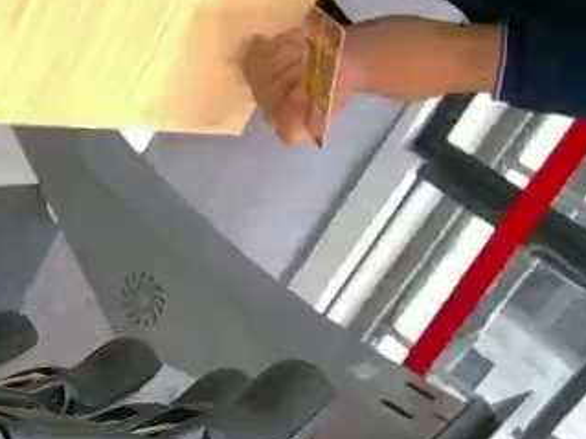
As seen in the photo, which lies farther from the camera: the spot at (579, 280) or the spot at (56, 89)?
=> The spot at (579, 280)
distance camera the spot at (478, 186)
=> Approx. 3.72 m
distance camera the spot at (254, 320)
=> Approx. 1.29 m
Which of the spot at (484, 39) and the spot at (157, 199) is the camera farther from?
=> The spot at (157, 199)
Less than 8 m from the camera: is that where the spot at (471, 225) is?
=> Yes
